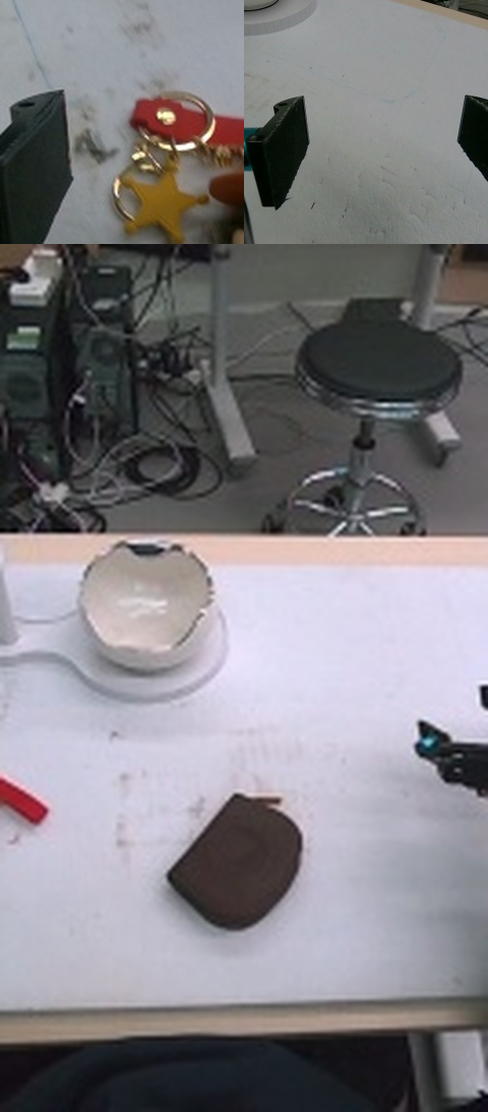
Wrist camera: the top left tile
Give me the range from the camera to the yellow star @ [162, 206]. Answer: 14.2 centimetres, roughly.
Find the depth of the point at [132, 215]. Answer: Close to 14.1 centimetres.
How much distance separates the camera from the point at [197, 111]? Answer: Approximately 16.8 centimetres.
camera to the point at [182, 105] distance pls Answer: 16.7 centimetres, roughly.
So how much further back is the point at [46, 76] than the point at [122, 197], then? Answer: 3.3 centimetres behind.
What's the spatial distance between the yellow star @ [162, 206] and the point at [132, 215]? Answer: It comes to 1.1 centimetres.
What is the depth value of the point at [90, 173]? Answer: The camera is 15.1 centimetres from the point at [90, 173].
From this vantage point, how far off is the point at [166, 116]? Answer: Looks like 16.1 centimetres.
